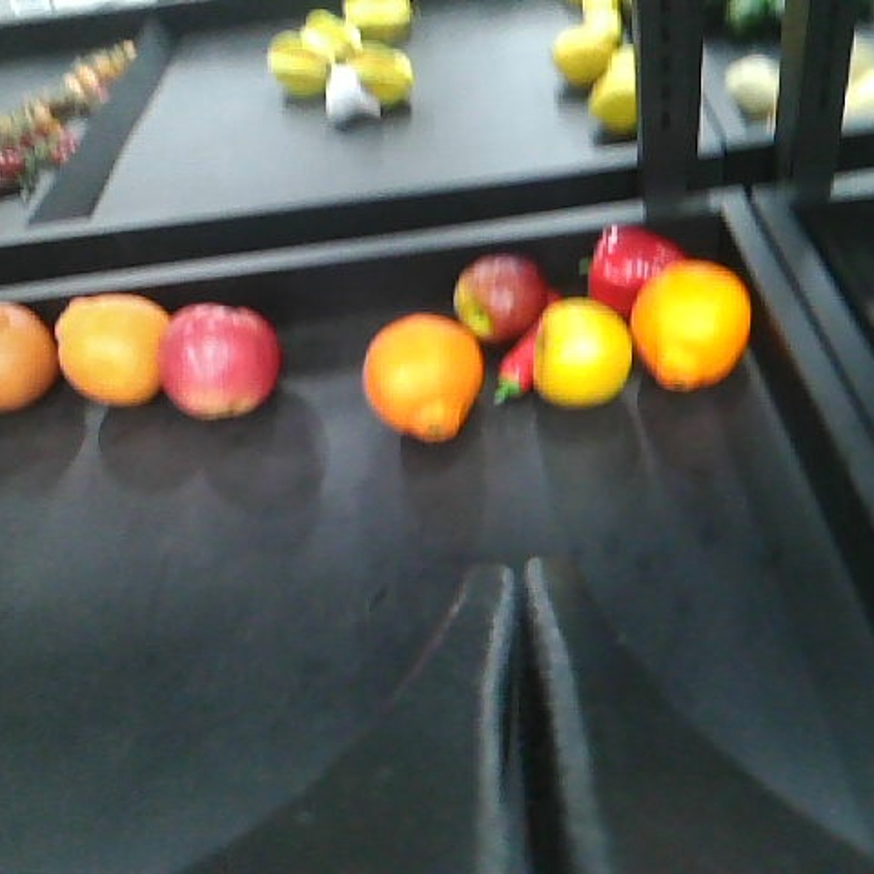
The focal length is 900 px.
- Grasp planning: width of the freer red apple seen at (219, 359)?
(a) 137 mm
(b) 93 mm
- b
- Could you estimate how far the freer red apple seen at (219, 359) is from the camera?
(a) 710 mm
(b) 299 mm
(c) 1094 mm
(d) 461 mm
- a
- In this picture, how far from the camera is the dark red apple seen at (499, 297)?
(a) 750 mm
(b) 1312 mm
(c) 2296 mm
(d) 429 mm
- a
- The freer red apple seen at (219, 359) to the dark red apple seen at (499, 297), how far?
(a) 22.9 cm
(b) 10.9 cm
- a
